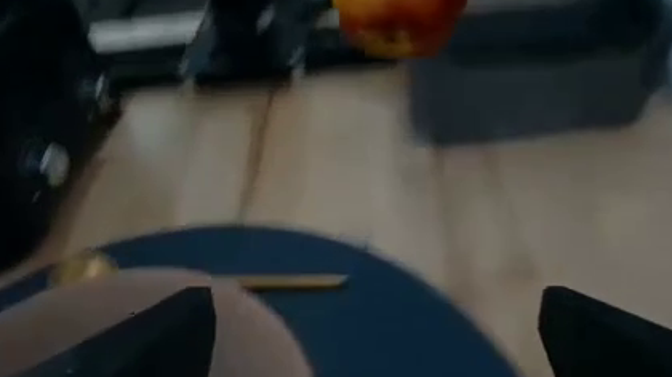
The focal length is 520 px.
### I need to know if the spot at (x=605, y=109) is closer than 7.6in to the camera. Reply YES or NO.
NO.

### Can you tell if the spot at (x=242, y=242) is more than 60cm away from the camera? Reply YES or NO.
NO.

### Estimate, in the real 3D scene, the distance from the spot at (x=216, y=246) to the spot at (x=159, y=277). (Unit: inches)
3.8

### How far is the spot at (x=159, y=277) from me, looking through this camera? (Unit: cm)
23.8

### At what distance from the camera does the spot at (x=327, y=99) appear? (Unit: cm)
47.6

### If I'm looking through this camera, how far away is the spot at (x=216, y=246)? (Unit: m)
0.336

